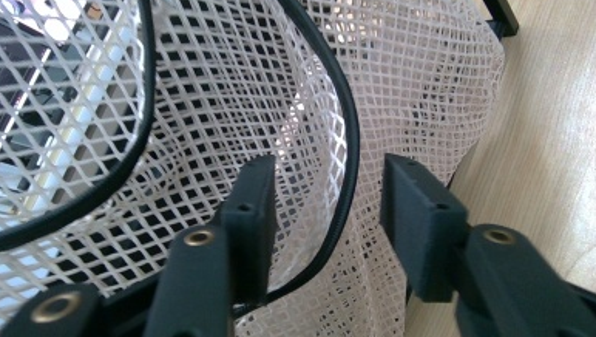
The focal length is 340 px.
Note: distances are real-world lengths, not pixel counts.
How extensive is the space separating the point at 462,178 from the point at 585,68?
0.349 feet

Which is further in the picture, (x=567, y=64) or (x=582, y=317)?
(x=567, y=64)

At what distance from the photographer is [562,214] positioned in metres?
0.21

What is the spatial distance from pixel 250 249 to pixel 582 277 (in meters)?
0.21

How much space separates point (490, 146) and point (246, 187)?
23.1 cm

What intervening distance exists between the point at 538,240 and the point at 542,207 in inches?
0.84

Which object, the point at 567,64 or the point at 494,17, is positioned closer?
the point at 567,64

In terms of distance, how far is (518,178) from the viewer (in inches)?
9.09

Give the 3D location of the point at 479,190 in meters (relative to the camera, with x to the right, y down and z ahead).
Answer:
(0.133, 0.016, 0.246)

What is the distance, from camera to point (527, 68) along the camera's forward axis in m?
0.25

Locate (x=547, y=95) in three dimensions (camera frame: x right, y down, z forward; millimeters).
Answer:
(176, -52, 236)

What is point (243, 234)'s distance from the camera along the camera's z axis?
72 millimetres

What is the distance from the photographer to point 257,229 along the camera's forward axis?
0.07 m

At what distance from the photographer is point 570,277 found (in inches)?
7.70

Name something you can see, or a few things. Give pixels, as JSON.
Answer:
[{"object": "black cord", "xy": [351, 163]}]

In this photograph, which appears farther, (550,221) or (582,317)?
(550,221)

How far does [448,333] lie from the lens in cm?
22.9

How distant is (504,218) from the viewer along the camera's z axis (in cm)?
22.8
